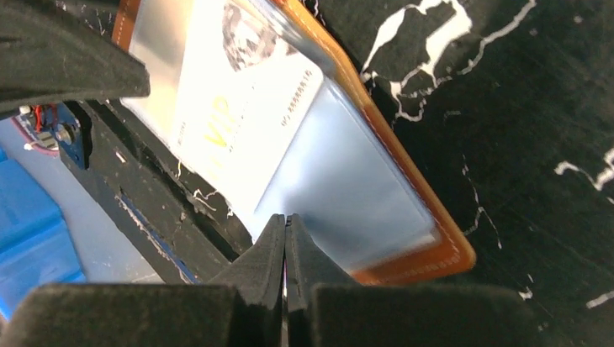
how far away is the whitish credit card seen at (245, 110) from the camera in this shot
Measure in mm.
137 mm

how far away is the black marbled worktop seen at (538, 93) from the camera in this shot
Measure in mm.
92 mm

how far away is the open card holder seen at (371, 194) from the camera in this shot
Measure in mm.
122 mm

